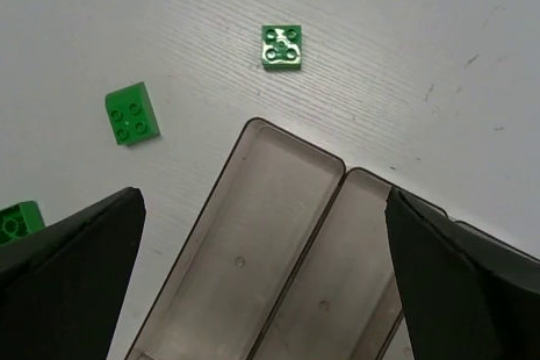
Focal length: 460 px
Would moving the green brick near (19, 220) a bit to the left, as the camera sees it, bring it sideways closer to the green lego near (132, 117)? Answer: No
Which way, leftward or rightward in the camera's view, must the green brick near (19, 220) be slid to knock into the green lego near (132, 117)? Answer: Rightward
